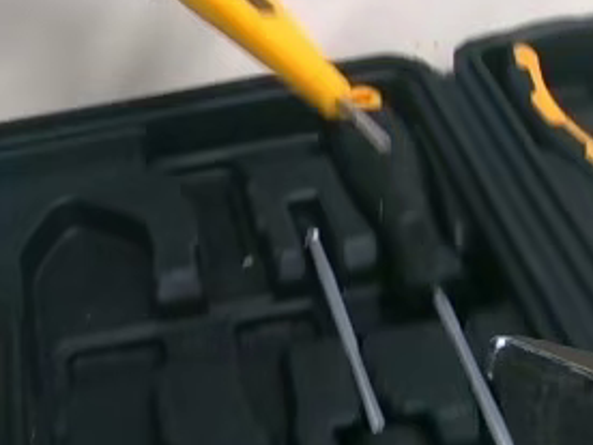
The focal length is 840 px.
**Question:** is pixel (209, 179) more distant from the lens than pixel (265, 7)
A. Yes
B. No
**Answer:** A. Yes

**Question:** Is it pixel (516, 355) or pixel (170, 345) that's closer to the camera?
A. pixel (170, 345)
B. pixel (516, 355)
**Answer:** B. pixel (516, 355)

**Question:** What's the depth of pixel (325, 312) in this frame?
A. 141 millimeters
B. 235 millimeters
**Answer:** B. 235 millimeters

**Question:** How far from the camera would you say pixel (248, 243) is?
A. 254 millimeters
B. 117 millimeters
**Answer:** A. 254 millimeters

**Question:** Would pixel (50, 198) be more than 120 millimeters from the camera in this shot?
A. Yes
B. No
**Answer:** A. Yes

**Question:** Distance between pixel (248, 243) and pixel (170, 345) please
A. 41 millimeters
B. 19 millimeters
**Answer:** A. 41 millimeters

